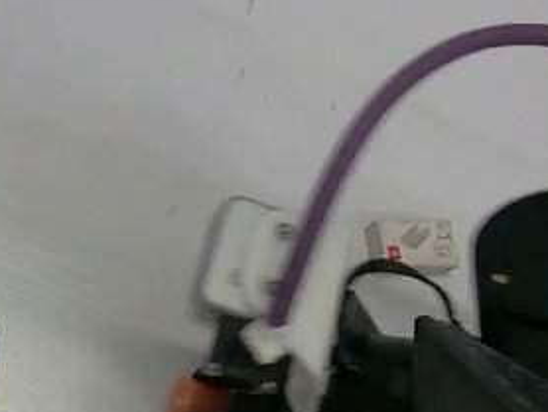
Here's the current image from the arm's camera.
Measured from the camera, pixel [399, 150] is fifty-one centimetres away.
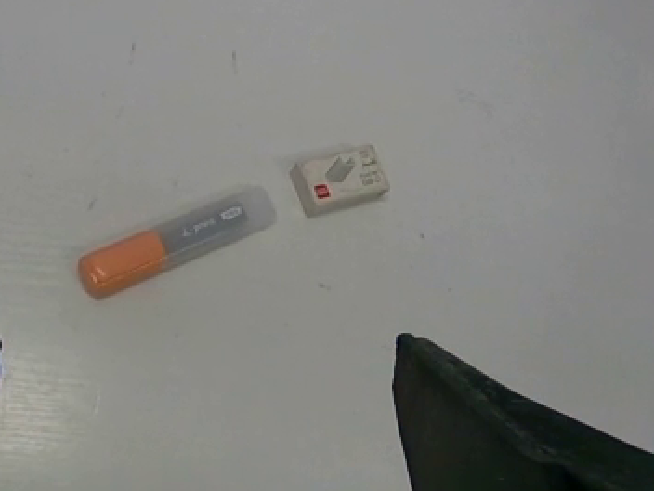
Measured from the camera, pixel [164, 36] is forty-four centimetres away.
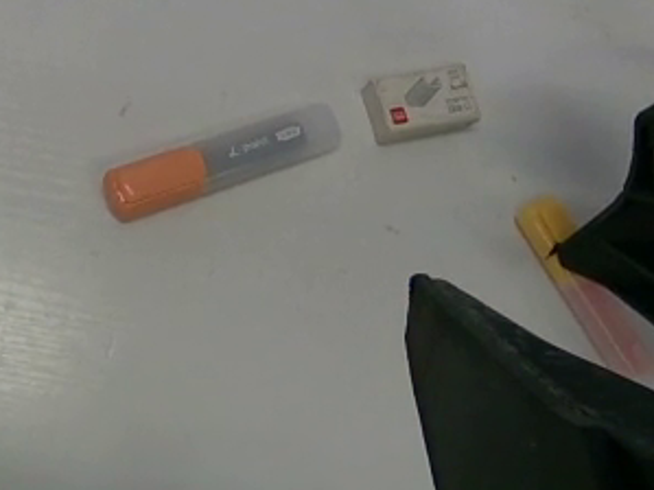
Measured from the camera, pixel [322, 456] is forty centimetres away.
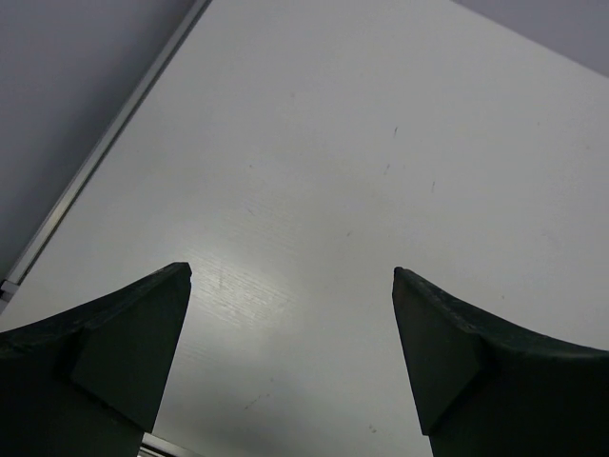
Measured from the camera, pixel [434, 375] is ten centimetres away.
